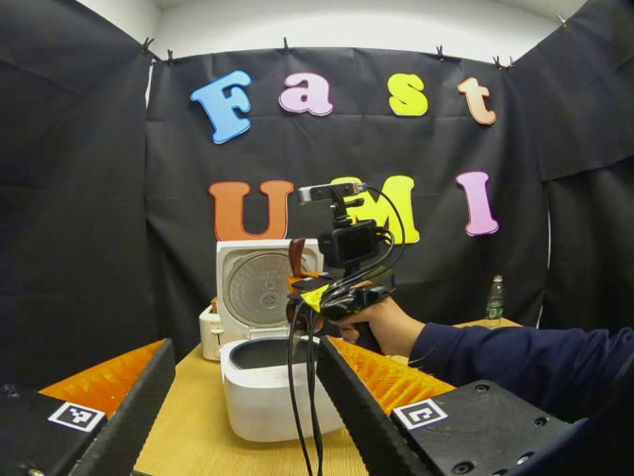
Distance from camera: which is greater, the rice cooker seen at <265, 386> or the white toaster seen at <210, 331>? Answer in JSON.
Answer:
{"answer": "white toaster"}
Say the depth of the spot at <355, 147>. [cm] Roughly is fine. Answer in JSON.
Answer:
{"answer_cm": 111}
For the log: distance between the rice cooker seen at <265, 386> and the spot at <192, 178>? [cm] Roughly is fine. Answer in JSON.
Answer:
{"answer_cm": 90}
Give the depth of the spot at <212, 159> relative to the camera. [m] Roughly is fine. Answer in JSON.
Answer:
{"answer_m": 1.03}
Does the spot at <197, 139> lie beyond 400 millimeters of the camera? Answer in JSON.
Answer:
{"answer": true}
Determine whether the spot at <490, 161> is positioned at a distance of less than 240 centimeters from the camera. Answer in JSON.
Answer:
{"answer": true}
